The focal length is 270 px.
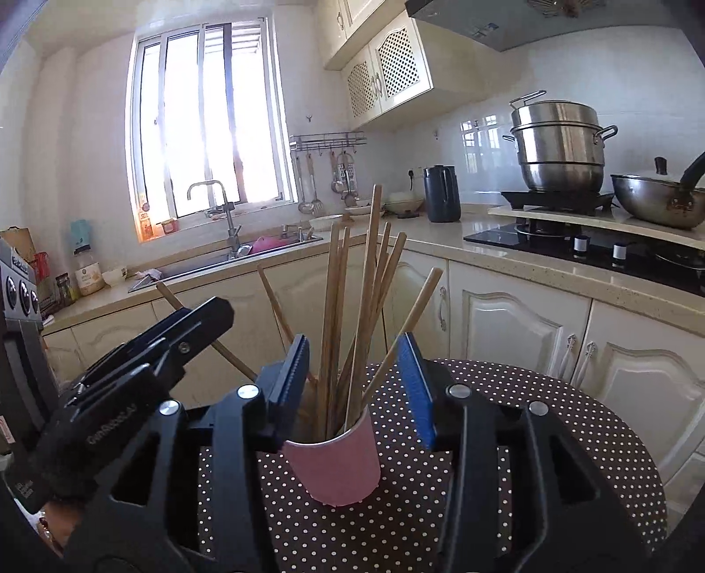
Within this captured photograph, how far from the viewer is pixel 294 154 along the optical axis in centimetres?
140.9

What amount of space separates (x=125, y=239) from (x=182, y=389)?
876 mm

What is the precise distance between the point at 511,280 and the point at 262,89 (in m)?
1.672

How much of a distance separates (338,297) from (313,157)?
142.7 cm

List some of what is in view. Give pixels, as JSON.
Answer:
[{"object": "polka-dot table", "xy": [588, 418]}]

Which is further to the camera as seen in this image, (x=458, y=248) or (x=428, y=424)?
(x=458, y=248)

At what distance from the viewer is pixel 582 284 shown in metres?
0.358

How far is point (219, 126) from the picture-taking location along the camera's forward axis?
4.206 ft

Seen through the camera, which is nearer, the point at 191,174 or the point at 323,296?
the point at 323,296

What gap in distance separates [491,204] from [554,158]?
67.7cm

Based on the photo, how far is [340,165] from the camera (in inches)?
60.19

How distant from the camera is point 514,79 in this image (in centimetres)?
76.7

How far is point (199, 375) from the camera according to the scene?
2.773 ft

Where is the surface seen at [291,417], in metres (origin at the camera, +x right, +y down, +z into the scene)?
(-0.020, 0.047, 0.076)

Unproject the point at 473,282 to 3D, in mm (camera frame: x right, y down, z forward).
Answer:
(303, 28, 636)

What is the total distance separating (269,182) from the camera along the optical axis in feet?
4.869

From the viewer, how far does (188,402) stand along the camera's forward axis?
83.7cm

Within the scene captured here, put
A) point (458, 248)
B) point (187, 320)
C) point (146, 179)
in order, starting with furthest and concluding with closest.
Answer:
1. point (146, 179)
2. point (458, 248)
3. point (187, 320)
